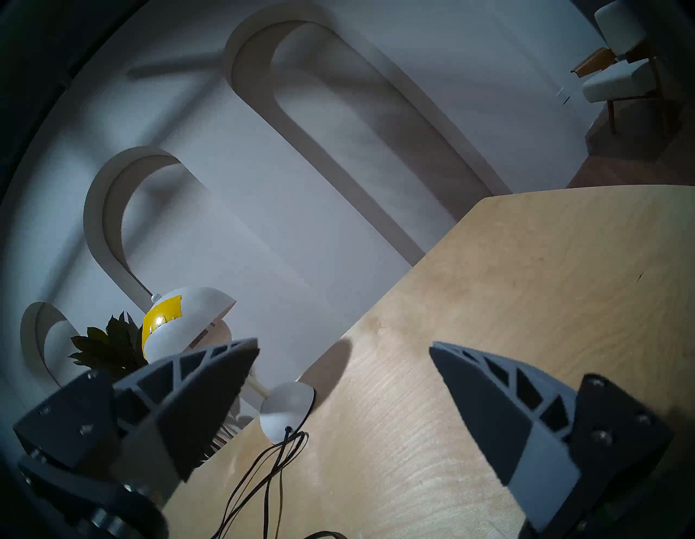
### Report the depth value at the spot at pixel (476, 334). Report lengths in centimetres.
27.2

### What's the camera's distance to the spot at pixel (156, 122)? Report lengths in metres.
1.354

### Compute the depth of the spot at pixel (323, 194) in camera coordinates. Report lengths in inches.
59.0

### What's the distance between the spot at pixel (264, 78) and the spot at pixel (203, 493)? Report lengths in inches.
81.3

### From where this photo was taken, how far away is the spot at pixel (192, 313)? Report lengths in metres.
0.376

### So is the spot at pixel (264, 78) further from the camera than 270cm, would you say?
no

